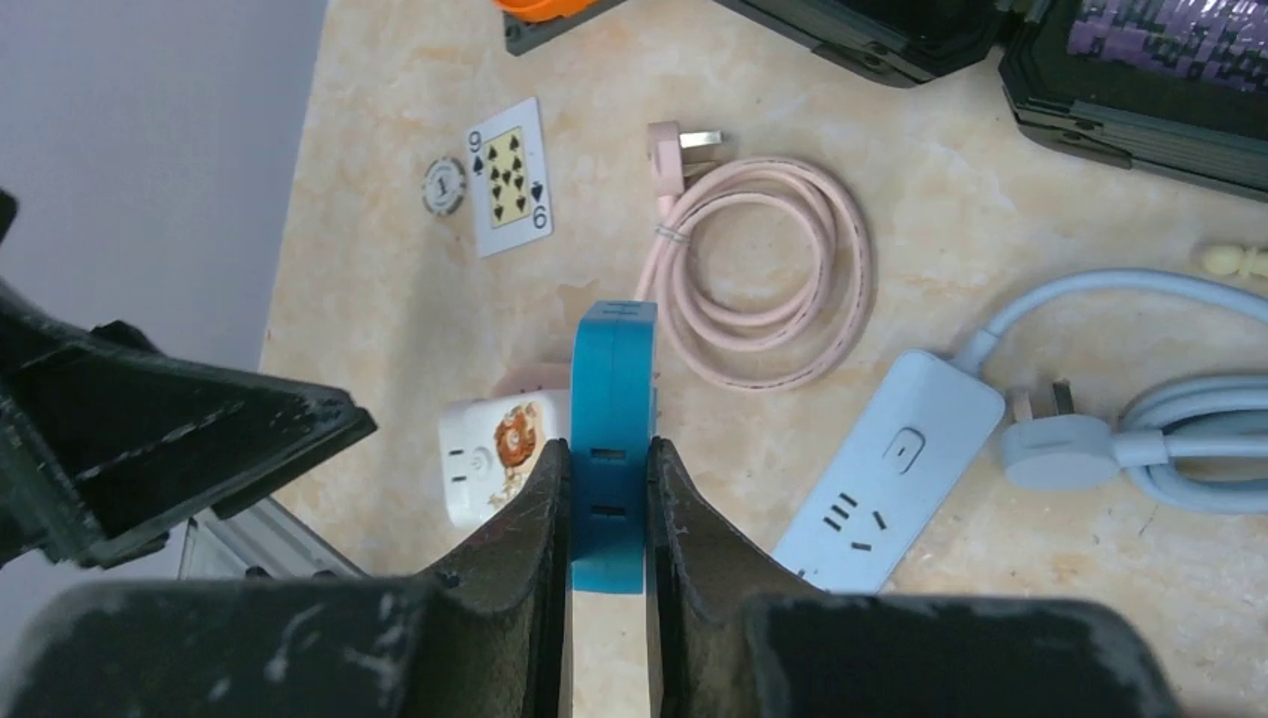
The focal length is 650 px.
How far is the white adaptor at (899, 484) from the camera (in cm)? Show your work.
Physical span ≈ 4.3 cm
Opposite edges: (841, 446), (936, 509)
Apparent span = √((936 - 841)² + (509 - 446)²) = 114 px
Depth = focal length · physical span / apparent span = 650 · 4.3 / 114 = 24.5 cm
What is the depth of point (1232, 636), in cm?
22.3
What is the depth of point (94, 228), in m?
0.492
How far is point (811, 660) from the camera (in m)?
0.032
